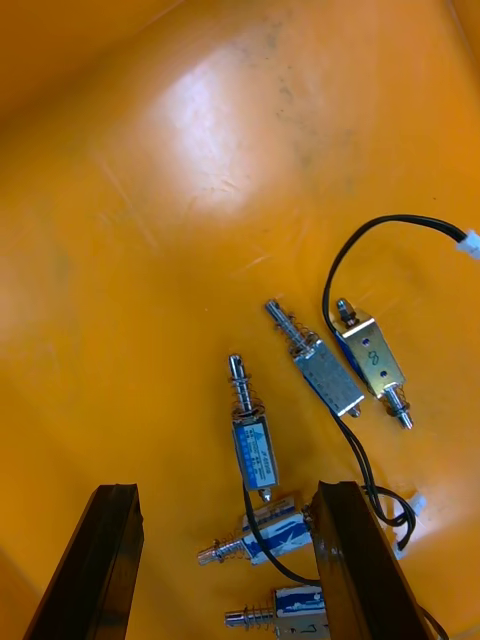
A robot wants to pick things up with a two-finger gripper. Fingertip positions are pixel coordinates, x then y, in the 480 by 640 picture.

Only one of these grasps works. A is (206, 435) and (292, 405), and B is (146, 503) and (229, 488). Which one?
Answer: A

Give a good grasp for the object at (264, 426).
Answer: [[205, 423], [292, 406]]

